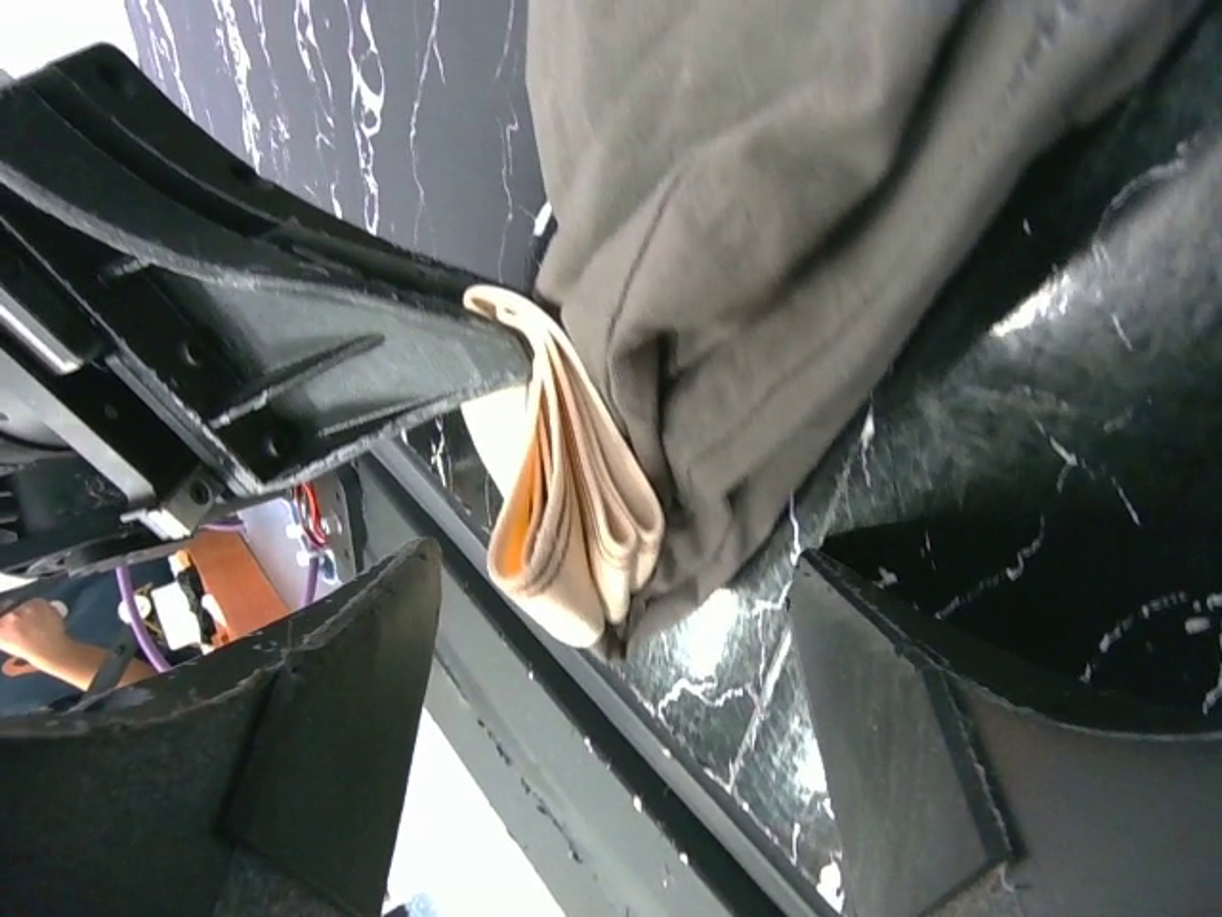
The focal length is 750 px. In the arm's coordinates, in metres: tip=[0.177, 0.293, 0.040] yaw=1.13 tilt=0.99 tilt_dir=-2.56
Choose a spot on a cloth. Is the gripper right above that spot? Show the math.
Cloth: at (579, 526)
Where the gripper would land: (651, 546)
Gap right in the image ≈ -0.016 m
Gap up in the image ≈ 0.001 m
Image right, in the arm's axes = (cos(yaw), sin(yaw)) = (cos(1.13), sin(1.13)) = (0.427, 0.904)
Image up, in the arm's axes = (-sin(yaw), cos(yaw)) = (-0.904, 0.427)
Move = gap right × image right + gap up × image up = -0.016 × (0.427, 0.904) + 0.001 × (-0.904, 0.427) = (-0.008, -0.014) m
Goal = tip + move = (0.177, 0.293) + (-0.008, -0.014) = (0.169, 0.279) m
Distance to move = √((-0.008)² + (-0.014)²) = 0.016 m
Lined up (within 0.02 m)? 0.016 < 0.02, so yes
